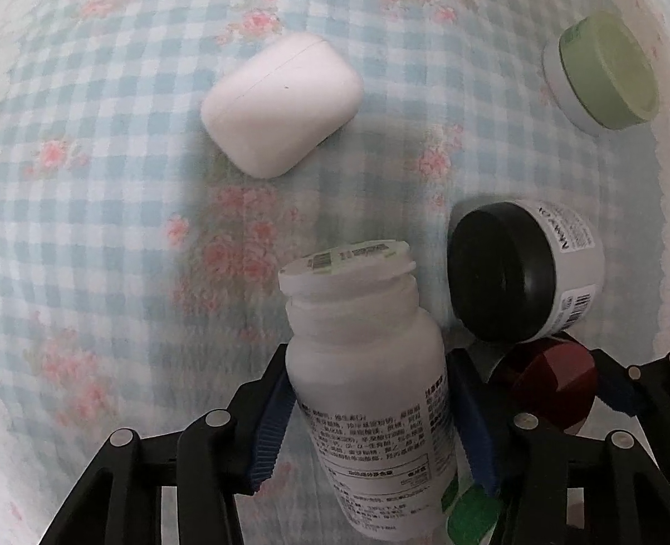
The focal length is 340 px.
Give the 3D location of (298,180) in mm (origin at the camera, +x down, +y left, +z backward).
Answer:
(-34, 14, -124)

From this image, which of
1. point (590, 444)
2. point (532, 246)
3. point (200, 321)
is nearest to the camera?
point (590, 444)

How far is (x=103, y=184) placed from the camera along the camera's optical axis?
111mm

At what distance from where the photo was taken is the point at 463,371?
102 mm

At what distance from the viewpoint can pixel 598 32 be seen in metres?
0.105

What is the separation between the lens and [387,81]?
0.413 ft

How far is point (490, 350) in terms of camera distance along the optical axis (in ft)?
0.423

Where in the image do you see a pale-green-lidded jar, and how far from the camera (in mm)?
[607, 77], 110 mm

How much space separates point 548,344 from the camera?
10.7 centimetres

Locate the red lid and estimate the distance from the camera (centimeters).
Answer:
(546, 379), 10.6 centimeters

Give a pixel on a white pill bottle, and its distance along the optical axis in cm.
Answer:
(361, 317), 9.0 cm

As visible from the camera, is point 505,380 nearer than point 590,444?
No

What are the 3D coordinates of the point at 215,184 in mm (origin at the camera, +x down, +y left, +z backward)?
(-32, 45, -119)

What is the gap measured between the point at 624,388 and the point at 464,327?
84 mm

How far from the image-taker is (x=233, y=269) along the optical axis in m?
0.122

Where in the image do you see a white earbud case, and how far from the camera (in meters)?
(281,106), 0.110 meters

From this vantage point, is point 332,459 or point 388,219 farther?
point 388,219

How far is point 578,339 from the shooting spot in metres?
0.152

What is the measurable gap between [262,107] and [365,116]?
4.1cm

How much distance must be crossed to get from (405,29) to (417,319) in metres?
0.128

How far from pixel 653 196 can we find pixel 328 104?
0.746 feet
